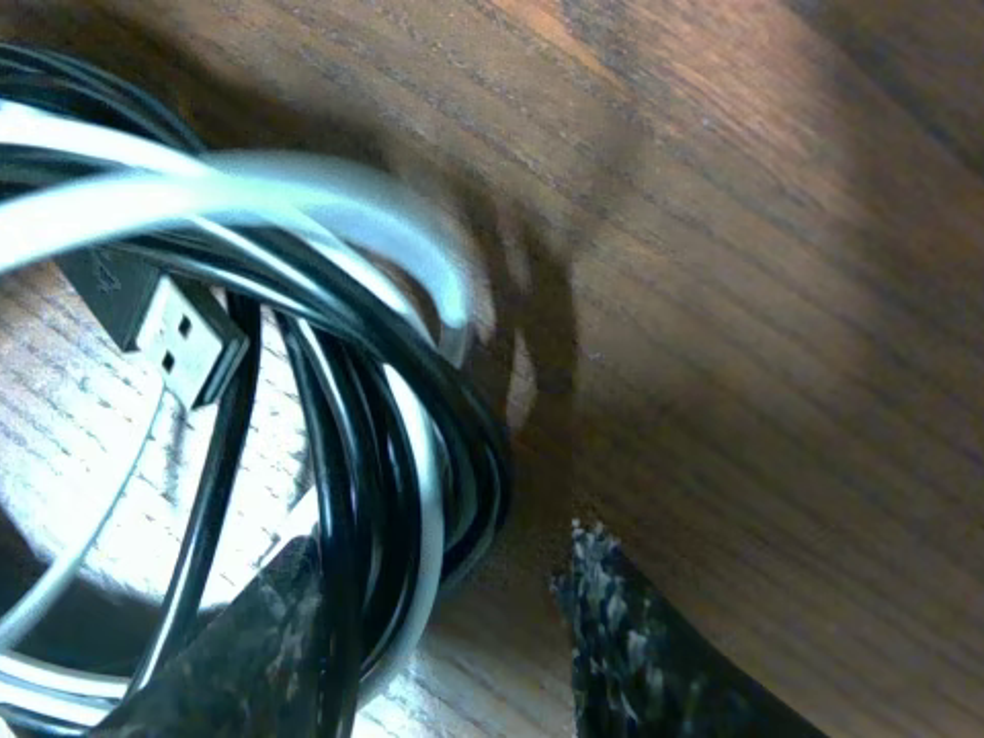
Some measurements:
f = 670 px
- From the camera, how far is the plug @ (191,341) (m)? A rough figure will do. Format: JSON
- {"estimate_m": 0.09}
